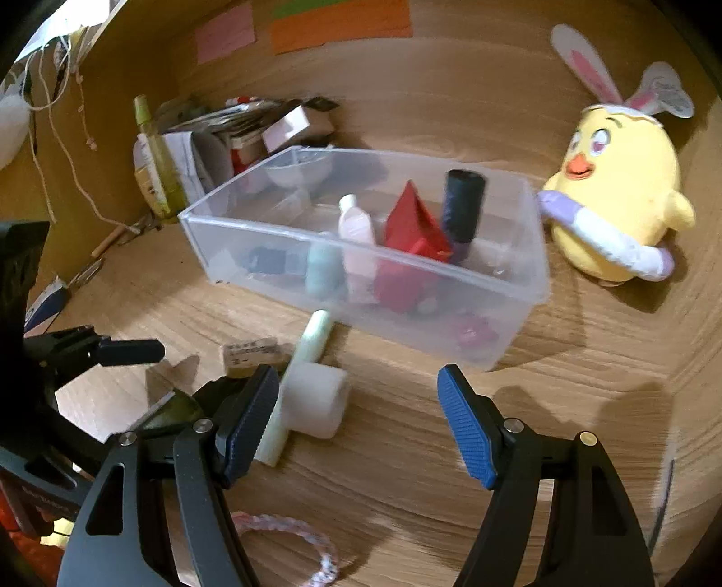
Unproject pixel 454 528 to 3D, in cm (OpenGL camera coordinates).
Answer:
(4.9, -11.5, -9.8)

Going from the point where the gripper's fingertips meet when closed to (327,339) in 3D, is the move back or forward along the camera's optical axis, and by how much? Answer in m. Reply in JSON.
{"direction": "forward", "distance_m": 0.054}

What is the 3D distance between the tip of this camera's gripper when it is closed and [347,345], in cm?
5.8

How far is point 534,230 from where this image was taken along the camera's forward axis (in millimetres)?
141

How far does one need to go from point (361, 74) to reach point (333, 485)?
421mm

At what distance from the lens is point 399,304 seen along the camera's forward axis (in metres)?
0.153

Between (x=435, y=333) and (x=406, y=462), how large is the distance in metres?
0.075

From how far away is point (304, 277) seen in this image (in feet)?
0.577

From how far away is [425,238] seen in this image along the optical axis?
0.161 m

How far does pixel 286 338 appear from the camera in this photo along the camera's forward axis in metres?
0.194

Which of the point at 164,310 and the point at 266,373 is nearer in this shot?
the point at 266,373

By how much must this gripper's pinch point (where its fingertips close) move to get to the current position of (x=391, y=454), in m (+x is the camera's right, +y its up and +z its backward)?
(0.018, -0.046, -0.003)

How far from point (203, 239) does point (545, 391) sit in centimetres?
27.7

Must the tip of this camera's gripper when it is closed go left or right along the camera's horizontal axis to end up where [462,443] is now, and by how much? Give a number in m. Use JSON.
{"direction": "right", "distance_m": 0.036}

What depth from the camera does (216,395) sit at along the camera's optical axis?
5.57 inches

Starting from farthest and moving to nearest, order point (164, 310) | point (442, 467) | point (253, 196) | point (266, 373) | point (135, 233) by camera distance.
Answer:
point (135, 233) → point (253, 196) → point (164, 310) → point (442, 467) → point (266, 373)

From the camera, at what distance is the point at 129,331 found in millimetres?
209

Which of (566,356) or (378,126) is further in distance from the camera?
(378,126)

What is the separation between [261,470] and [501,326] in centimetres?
15.1

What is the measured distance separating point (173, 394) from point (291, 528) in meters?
0.089

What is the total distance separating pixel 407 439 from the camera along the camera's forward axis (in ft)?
0.452

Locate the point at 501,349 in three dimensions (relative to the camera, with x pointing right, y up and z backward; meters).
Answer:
(0.082, -0.028, -0.141)

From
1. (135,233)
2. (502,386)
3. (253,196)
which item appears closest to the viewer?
(502,386)

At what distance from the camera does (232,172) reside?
13.15 inches

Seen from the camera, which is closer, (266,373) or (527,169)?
(266,373)

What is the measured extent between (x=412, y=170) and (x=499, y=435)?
240 mm

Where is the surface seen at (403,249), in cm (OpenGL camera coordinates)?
(3.2, 3.4, -18.4)
